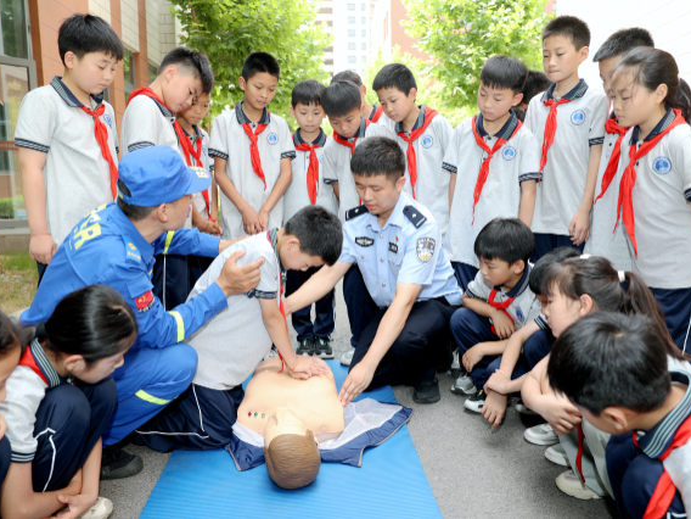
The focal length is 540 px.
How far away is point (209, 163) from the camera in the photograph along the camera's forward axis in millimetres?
3866

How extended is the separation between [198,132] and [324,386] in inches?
85.2

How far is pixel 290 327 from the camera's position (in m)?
4.13

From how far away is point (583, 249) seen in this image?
317cm

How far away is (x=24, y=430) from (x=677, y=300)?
258 centimetres

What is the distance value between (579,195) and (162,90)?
8.22 ft

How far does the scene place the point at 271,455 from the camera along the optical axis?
195 cm

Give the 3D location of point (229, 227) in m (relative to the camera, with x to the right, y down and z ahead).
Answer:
(-0.82, -0.23, 3.81)

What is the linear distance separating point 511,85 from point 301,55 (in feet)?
28.8

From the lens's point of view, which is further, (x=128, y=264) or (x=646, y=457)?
(x=128, y=264)

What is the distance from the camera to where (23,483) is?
1.62 metres

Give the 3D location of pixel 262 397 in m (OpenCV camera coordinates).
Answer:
(-0.37, 0.61, 2.37)

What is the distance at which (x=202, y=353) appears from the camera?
7.93 feet

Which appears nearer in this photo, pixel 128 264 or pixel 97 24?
pixel 128 264

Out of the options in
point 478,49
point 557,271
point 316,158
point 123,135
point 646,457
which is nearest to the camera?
point 646,457

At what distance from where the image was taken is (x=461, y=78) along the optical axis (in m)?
11.9

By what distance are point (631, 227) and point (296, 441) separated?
1827 millimetres

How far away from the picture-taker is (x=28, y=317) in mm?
2024

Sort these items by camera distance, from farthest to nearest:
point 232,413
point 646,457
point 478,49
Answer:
point 478,49, point 232,413, point 646,457

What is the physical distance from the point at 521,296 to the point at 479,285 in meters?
0.24

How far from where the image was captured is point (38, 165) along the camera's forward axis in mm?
2544

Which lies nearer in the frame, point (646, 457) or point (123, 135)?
point (646, 457)

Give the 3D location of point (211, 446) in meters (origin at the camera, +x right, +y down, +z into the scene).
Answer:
(-0.58, 0.81, 2.34)
